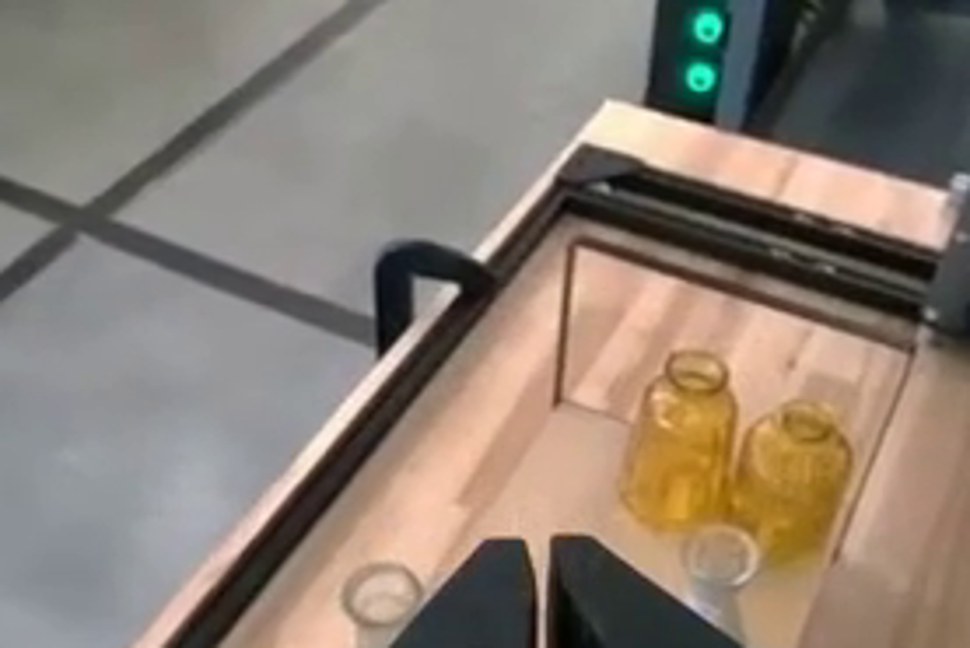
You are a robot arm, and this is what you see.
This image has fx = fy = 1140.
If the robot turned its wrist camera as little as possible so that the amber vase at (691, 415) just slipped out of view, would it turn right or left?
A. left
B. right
A
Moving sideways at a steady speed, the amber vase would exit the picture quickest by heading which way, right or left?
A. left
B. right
B
